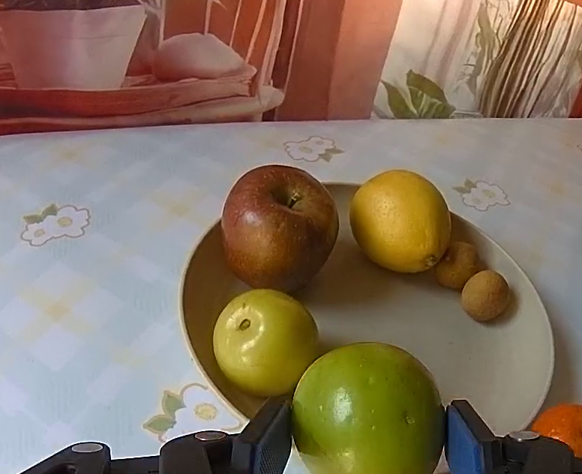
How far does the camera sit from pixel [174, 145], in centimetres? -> 41.3cm
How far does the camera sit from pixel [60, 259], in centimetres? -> 31.0cm
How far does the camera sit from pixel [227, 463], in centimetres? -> 10.4cm
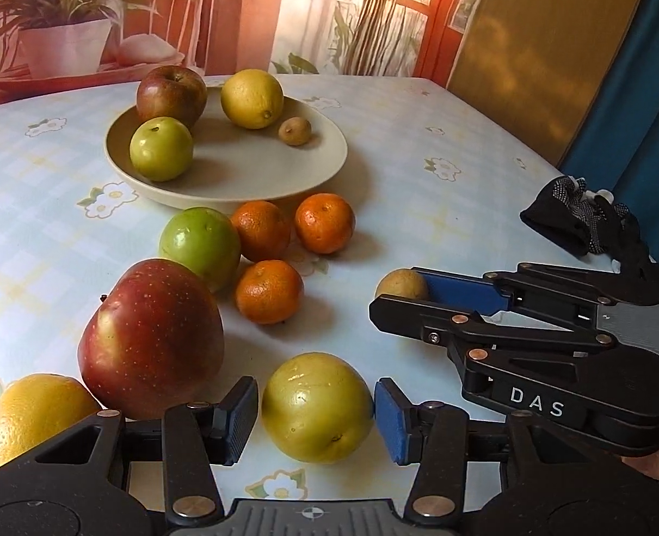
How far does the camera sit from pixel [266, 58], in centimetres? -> 60.3cm
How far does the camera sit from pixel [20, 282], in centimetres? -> 19.3cm
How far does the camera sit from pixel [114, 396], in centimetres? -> 13.4cm
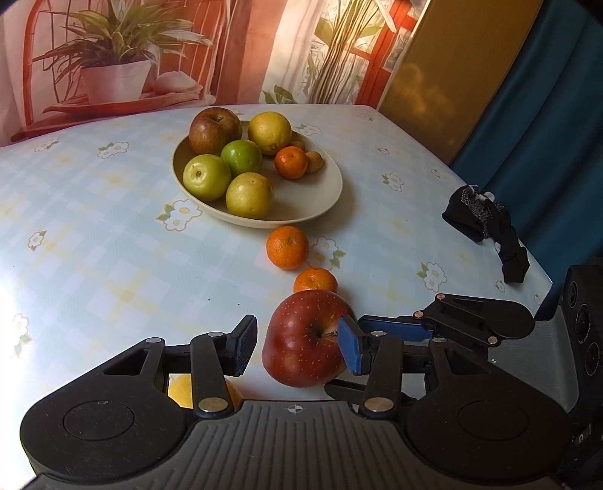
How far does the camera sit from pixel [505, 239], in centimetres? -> 36.3cm
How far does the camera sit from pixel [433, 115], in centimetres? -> 72.3cm
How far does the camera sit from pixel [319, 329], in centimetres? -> 15.3cm
